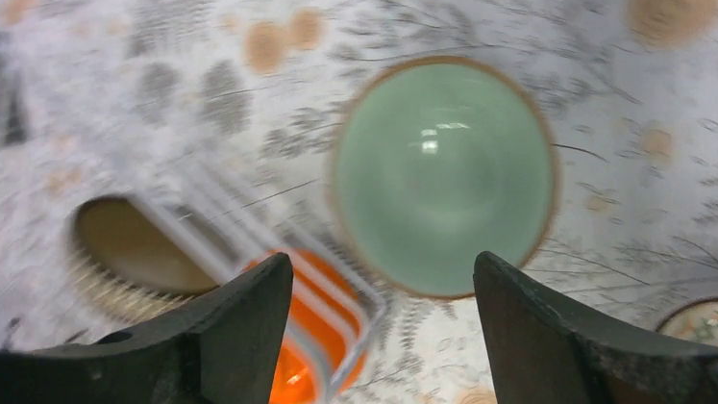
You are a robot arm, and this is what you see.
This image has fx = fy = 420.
The estimated width of the mint green bowl is 115 millimeters.
From the lens, the dish rack at (x=209, y=189) is about 370 millimeters away.
